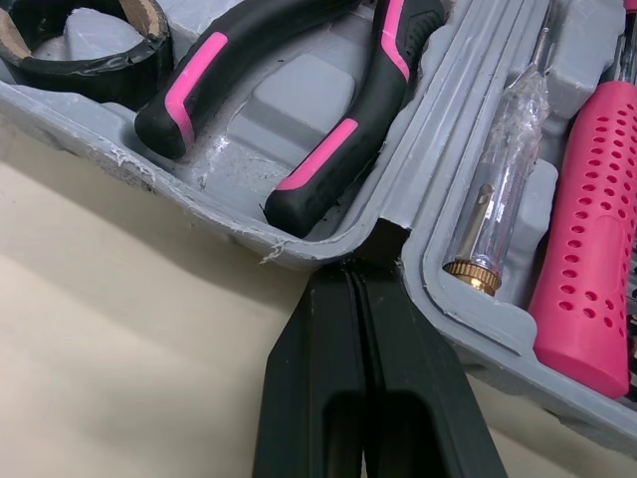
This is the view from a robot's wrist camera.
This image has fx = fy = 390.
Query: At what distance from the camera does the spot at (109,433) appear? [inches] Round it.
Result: Its depth is about 3 in.
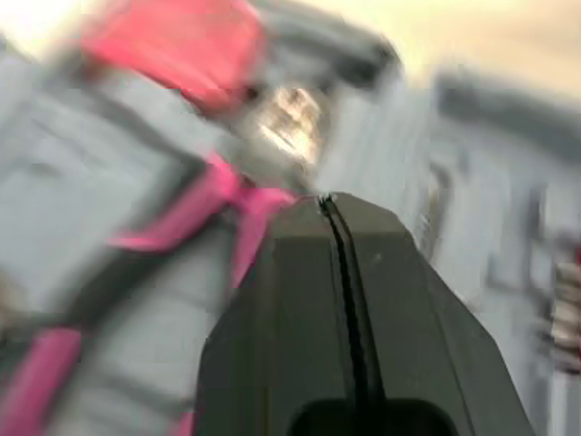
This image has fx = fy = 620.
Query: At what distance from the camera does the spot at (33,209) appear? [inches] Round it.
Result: Its depth is about 7 in.
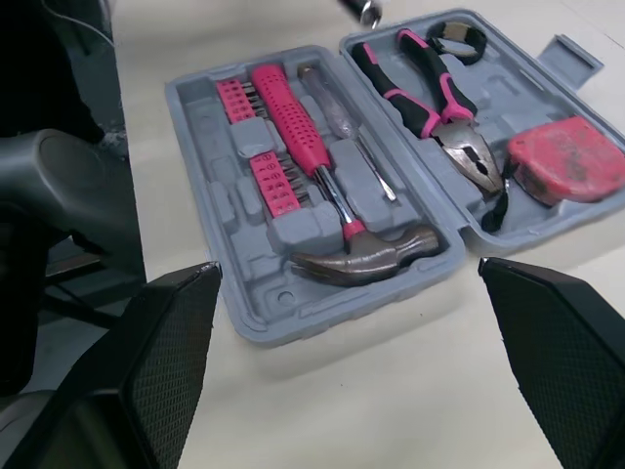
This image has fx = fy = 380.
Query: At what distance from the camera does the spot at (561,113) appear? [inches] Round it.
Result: Its depth is about 10 in.
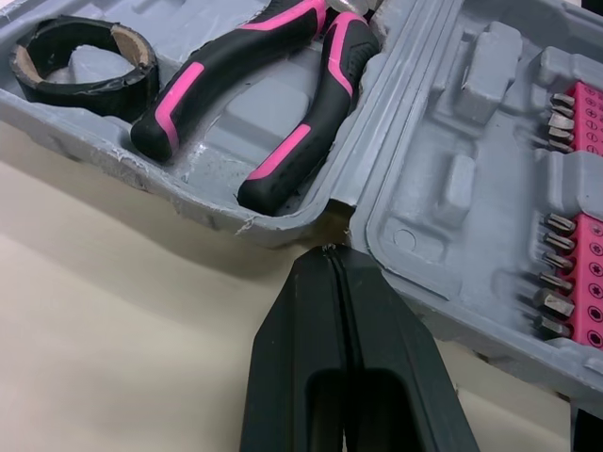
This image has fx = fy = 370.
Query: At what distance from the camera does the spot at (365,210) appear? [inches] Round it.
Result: Its depth is about 4 in.
